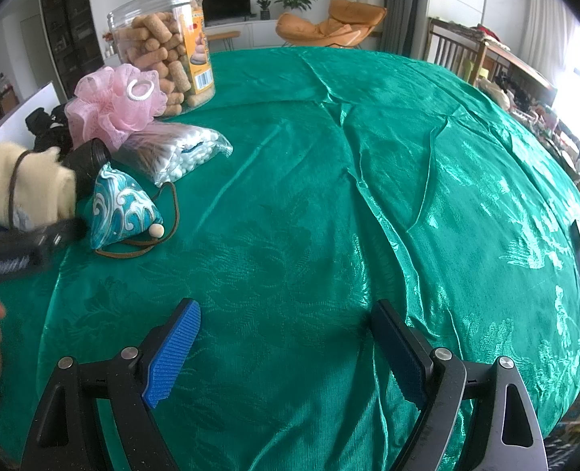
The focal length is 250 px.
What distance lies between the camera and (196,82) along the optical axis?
217 mm

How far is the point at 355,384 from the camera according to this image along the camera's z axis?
0.302ft

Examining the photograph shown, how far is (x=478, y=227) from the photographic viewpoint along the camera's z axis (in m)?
0.144

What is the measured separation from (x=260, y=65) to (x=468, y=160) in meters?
0.334

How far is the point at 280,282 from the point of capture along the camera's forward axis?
0.122m

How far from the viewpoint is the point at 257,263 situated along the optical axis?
0.420 feet

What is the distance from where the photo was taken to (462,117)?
0.256 metres

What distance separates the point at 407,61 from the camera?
427mm

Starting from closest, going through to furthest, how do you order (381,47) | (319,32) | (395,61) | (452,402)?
(452,402) < (395,61) < (319,32) < (381,47)

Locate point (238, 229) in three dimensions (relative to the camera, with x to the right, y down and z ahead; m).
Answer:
(-0.030, -0.004, 0.141)

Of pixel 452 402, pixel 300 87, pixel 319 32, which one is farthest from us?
pixel 319 32

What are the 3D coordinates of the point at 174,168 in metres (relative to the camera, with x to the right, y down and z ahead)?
(-0.076, -0.044, 0.147)

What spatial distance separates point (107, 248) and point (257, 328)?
0.367ft

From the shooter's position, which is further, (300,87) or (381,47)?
(381,47)

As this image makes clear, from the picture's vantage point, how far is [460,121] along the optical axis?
9.67 inches

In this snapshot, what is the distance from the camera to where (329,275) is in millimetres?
124

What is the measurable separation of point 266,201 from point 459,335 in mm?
139

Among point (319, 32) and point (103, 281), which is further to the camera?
point (319, 32)

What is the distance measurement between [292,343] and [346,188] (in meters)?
0.104

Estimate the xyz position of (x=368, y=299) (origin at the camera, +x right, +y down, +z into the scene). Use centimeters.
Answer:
(3.9, 3.2, 11.6)

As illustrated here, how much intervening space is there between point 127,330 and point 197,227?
0.240 feet

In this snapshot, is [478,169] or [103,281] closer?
[103,281]

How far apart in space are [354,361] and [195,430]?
0.078 metres
